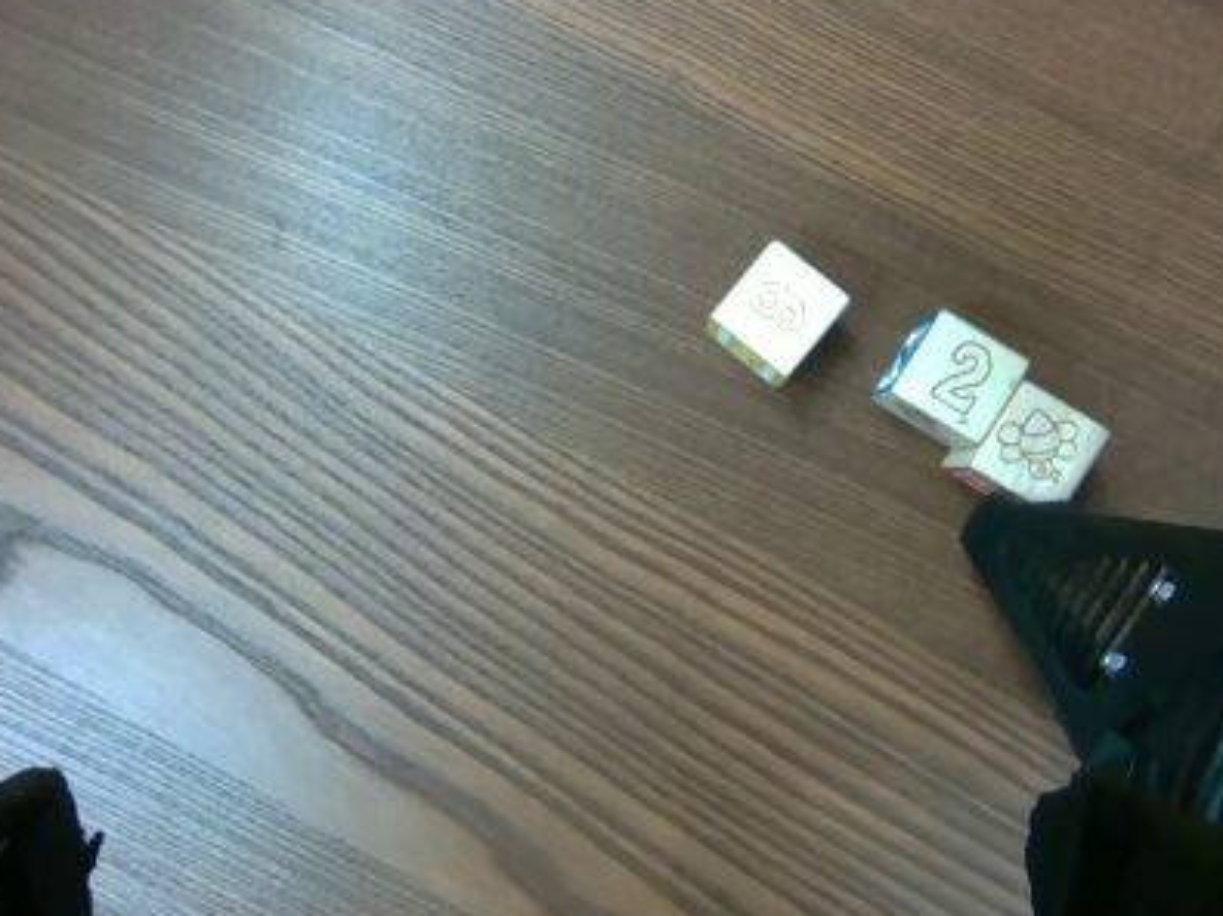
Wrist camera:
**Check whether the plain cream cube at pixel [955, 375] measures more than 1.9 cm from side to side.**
Yes

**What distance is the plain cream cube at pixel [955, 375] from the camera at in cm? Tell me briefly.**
It's about 29.3 cm away.

